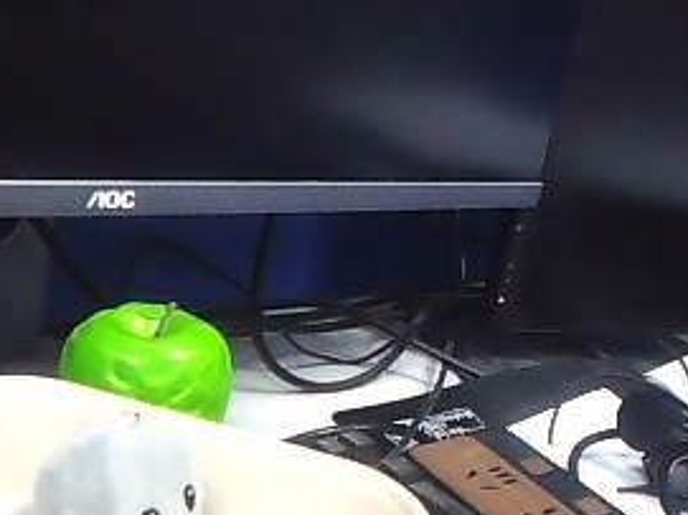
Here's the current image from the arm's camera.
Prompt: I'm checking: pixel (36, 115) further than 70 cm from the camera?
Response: no

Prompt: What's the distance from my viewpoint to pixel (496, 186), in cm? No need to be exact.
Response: 70 cm

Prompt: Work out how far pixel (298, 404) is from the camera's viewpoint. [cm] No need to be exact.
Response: 69 cm

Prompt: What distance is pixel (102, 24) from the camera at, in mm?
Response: 500 mm

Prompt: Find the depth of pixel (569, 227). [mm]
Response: 769 mm

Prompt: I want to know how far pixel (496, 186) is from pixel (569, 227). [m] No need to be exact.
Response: 0.09 m

